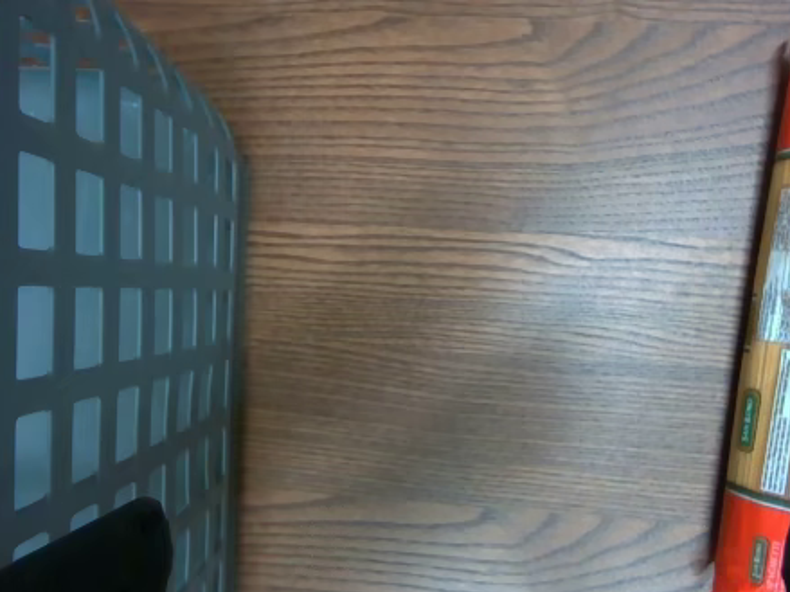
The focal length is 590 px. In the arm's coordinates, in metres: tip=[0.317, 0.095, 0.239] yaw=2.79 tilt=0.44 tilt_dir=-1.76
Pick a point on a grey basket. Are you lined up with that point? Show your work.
Grey basket: pixel (65, 173)
Where the gripper would land: (497, 375)
Gap right in the picture ≈ -0.138 m
Gap up in the picture ≈ 0.080 m
Picture right, in the arm's axes = (cos(yaw), sin(yaw)) = (cos(2.79), sin(2.79)) = (-0.939, 0.344)
Picture up, in the arm's axes = (-sin(yaw), cos(yaw)) = (-0.344, -0.939)
Move = gap right * picture right + gap up * picture up = -0.138 * (-0.939, 0.344) + 0.080 * (-0.344, -0.939) = (0.102, -0.123) m
New position = tip + move = (0.317, 0.095) + (0.102, -0.123) = (0.419, -0.028) m
Length of the move = sqrt(0.102^2 + (-0.123)^2) = 0.160 m
Lined up (within 0.02 m)? 0.160 >= 0.02, so no
